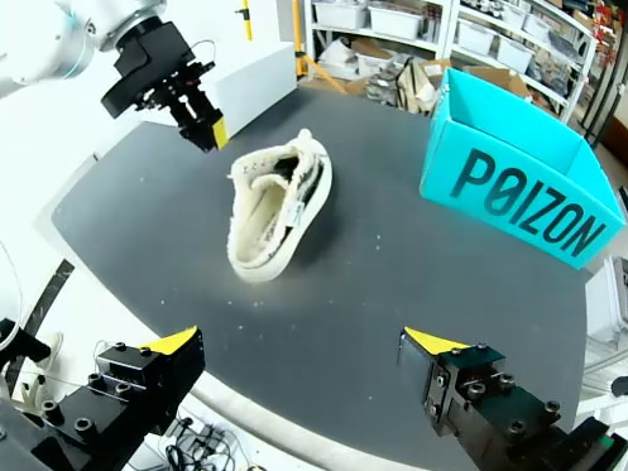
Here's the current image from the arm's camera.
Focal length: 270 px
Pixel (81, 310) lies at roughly 1.032 metres from the camera.
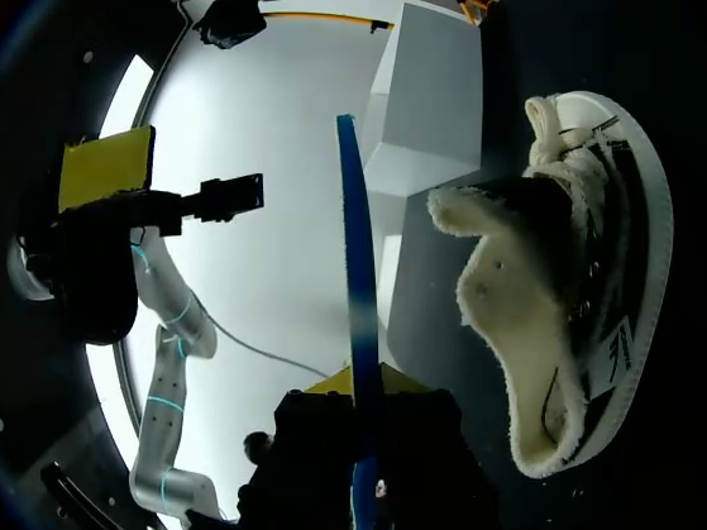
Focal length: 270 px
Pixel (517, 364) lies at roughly 0.137 metres from the camera.
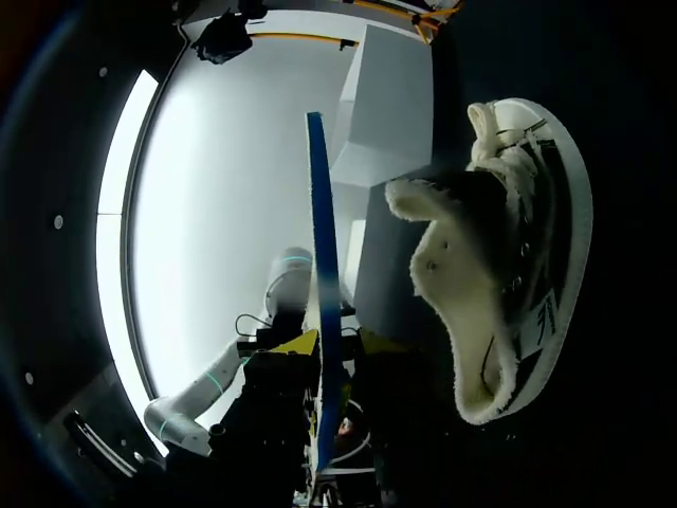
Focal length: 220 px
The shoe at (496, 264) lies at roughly 0.077 metres from the camera.
